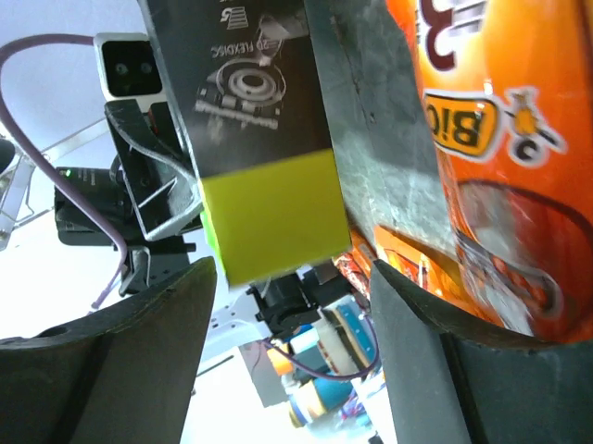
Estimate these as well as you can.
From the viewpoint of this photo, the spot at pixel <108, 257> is 672 mm away.
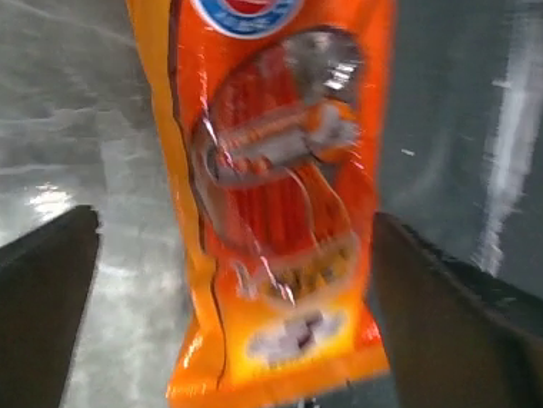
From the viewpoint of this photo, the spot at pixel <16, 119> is 141 mm away.
